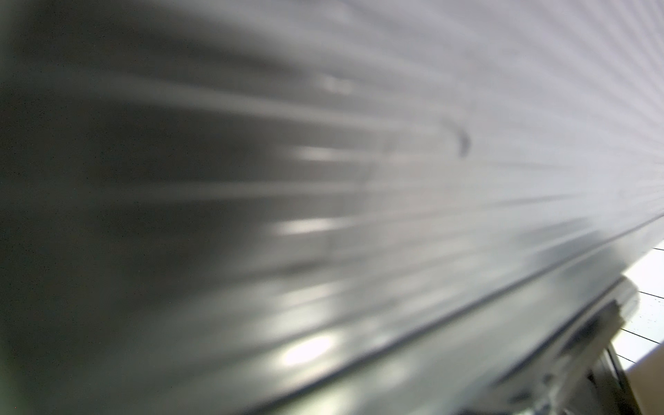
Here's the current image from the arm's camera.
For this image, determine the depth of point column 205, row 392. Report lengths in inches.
4 in
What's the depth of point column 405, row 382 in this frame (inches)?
3 in
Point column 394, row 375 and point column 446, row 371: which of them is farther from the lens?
point column 394, row 375
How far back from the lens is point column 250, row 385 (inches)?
3 in
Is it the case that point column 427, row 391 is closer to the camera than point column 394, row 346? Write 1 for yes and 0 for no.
1
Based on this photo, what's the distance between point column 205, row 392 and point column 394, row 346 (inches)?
4 in
